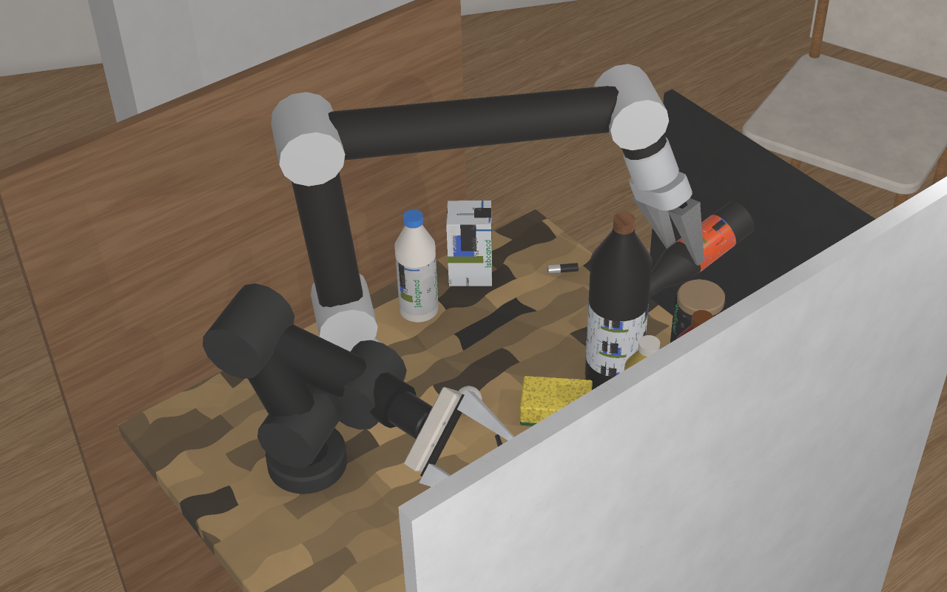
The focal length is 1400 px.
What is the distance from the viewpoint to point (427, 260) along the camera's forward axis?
2166 mm

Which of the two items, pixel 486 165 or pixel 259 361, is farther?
pixel 486 165

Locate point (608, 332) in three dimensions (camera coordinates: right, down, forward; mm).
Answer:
(197, 53, 2036)

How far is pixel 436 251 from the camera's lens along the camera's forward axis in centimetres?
269.9

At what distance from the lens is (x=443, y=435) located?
1914mm

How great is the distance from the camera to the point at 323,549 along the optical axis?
1.920 metres

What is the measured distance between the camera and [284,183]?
235.0 cm

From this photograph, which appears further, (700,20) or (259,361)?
(700,20)

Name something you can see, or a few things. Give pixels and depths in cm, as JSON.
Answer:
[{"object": "bottle", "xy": [714, 245], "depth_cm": 215.1}]

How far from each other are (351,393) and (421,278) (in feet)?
0.972

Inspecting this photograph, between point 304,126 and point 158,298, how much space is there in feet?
2.059

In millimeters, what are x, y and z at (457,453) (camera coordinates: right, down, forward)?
(-23, 230, 2043)

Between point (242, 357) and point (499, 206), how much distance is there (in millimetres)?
2106

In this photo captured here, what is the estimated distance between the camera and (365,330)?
6.740ft

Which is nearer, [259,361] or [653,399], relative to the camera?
[653,399]

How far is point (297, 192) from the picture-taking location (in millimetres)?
1894

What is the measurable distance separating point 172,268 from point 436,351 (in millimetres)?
466

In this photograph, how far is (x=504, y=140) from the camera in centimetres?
194.2
